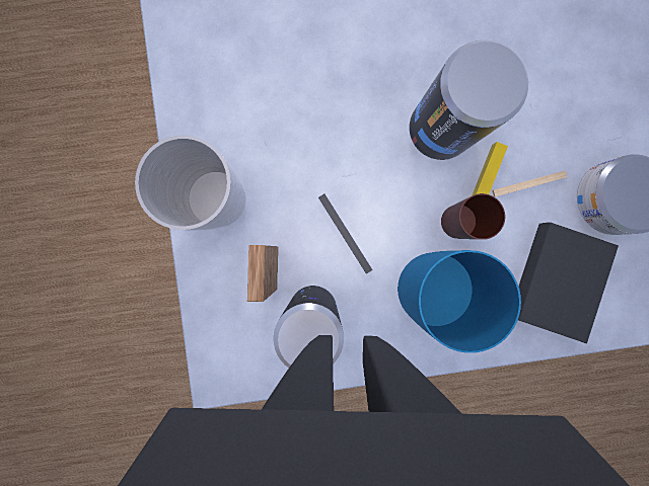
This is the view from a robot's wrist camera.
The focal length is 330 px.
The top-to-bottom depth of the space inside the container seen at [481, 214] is 55 mm.
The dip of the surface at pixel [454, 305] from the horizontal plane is 0 deg.
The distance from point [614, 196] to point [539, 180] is 69 mm.
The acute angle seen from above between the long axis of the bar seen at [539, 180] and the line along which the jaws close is 16 deg.
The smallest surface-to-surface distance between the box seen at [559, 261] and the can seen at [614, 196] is 12 mm.
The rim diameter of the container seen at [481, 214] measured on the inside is 43 mm.
